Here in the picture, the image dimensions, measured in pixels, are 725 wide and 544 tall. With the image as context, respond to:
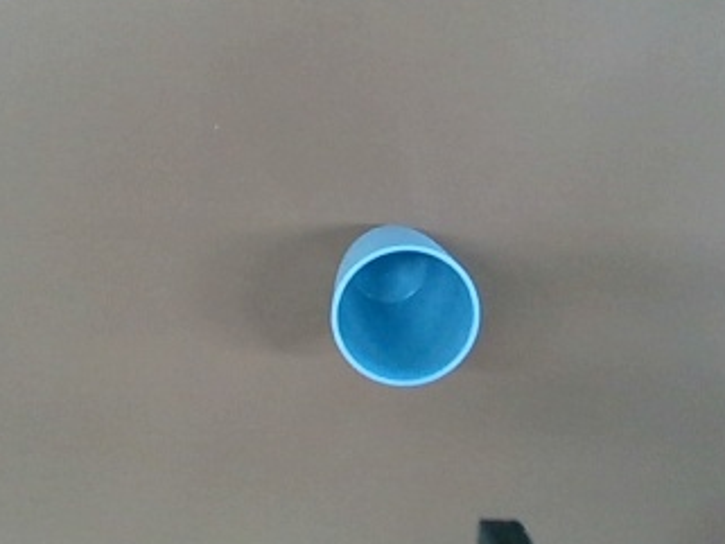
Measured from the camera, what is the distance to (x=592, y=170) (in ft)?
1.835

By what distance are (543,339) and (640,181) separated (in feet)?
0.389

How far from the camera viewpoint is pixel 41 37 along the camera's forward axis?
1.692 ft

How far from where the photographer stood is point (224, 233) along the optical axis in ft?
1.825

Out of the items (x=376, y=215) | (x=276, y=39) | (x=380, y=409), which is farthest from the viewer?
(x=380, y=409)

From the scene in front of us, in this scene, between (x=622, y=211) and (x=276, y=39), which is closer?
(x=276, y=39)

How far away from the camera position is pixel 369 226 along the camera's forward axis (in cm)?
56.1

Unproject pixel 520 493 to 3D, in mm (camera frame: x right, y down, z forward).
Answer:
(107, 151, 618)

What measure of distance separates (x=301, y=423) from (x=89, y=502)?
160 millimetres

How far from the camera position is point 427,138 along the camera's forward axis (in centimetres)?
54.8

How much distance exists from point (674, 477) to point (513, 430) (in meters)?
0.116

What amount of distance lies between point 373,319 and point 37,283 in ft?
0.723

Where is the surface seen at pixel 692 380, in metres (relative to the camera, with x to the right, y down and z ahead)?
(0.216, 0.071, 0.602)

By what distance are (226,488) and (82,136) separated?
0.258m

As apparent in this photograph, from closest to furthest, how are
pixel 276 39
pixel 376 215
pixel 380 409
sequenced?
pixel 276 39 → pixel 376 215 → pixel 380 409

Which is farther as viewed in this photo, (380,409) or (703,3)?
(380,409)

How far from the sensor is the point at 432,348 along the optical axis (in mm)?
496

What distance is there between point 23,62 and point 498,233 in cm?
31.7

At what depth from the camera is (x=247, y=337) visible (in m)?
0.576

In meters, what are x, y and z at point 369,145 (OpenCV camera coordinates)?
(0.003, -0.079, 0.546)

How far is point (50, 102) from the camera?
527 millimetres

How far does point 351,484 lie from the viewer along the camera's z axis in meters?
0.609

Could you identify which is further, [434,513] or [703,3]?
[434,513]
